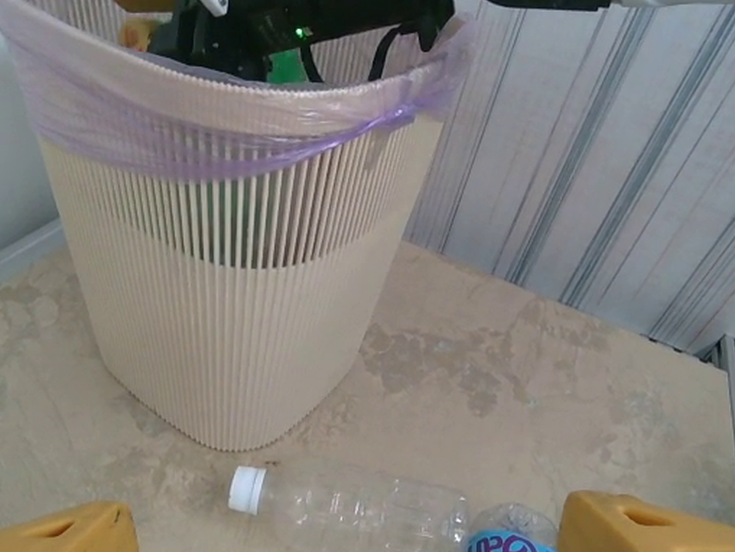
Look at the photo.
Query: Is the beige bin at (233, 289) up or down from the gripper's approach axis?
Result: down
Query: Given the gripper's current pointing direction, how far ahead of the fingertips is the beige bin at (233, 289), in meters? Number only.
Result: 0.219
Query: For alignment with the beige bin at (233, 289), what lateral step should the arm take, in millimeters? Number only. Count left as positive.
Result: +61
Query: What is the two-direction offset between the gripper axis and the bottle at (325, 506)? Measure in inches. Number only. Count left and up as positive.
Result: [+0.4, -8.3]
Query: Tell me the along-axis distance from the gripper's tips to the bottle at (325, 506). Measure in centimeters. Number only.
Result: 21.4
